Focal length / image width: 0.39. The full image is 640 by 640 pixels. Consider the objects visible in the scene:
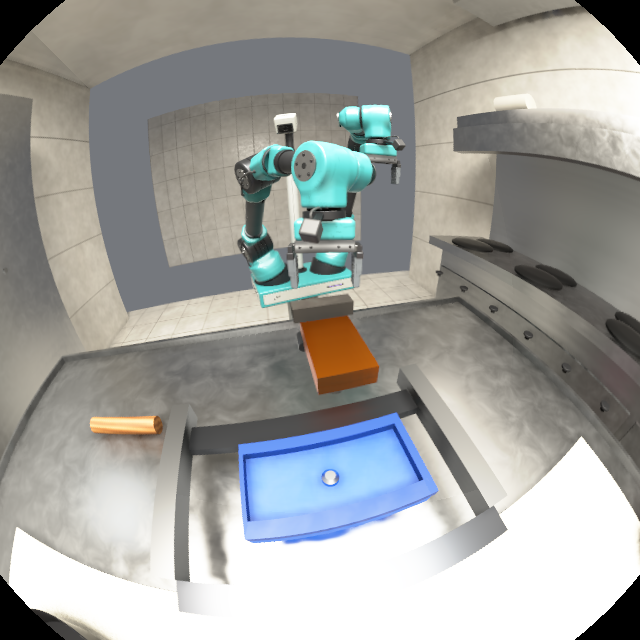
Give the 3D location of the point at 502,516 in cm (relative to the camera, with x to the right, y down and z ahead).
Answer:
(25.7, 27.6, 19.8)

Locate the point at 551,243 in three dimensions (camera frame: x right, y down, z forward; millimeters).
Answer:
(1557, -515, 1079)

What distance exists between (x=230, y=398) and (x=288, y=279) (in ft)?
2.49

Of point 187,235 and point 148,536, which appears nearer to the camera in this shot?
point 148,536

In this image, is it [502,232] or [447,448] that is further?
[502,232]

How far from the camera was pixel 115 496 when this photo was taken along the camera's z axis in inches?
9.30

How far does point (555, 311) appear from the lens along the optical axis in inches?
28.25

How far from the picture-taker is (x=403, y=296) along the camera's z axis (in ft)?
9.12

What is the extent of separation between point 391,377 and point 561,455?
0.41m

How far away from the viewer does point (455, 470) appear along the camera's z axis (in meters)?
0.23

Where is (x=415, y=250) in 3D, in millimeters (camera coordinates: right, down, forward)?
(1254, -912, 2985)

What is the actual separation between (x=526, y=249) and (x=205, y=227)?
499.3 cm

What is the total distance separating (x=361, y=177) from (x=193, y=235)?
16.234ft

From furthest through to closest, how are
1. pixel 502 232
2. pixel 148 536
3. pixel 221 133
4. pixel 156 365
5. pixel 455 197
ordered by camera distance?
pixel 221 133 > pixel 455 197 > pixel 502 232 > pixel 156 365 > pixel 148 536

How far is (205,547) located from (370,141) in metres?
0.91

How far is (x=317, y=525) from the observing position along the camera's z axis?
0.18m

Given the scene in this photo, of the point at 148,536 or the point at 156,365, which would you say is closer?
the point at 148,536

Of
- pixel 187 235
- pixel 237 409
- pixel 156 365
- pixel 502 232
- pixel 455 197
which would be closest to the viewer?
pixel 237 409

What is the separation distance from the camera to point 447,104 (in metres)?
1.58

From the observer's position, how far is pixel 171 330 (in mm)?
2352

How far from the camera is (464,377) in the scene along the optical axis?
18.37 inches

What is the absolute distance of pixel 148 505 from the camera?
24.2 centimetres

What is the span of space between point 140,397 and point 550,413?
2.980 ft
